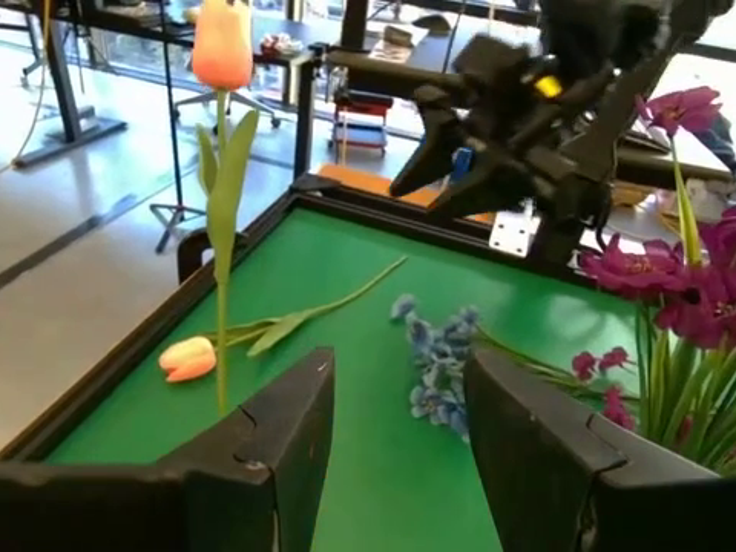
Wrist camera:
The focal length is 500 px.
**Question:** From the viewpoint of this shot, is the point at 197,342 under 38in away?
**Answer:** Yes

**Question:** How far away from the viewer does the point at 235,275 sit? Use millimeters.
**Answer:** About 576mm

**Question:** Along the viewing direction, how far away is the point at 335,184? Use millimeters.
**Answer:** About 764mm

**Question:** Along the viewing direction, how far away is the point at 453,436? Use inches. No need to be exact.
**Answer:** About 17in

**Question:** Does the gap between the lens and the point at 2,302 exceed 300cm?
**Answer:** No

